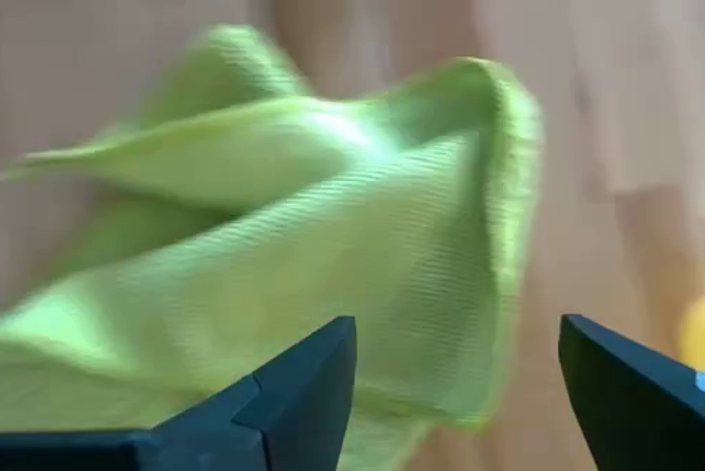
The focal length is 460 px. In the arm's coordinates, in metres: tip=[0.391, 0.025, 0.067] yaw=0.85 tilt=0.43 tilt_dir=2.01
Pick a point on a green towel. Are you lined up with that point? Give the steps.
Green towel: pixel (308, 210)
Going straight down, the gripper lands at: (421, 313)
Gap right in the picture ≈ -0.038 m
Gap up in the picture ≈ 0.034 m
Picture right, in the arm's axes = (cos(yaw), sin(yaw)) = (cos(0.85), sin(0.85)) = (0.660, 0.751)
Picture up, in the arm's axes = (-sin(yaw), cos(yaw)) = (-0.751, 0.660)
Move = gap right * picture right + gap up * picture up = -0.038 * (0.660, 0.751) + 0.034 * (-0.751, 0.660) = (-0.051, -0.006) m
Target = tip + move = (0.391, 0.025) + (-0.051, -0.006) = (0.340, 0.019) m
Distance to move = sqrt((-0.051)^2 + (-0.006)^2) = 0.051 m
Lined up (within 0.02 m)? 0.051 >= 0.02, so no
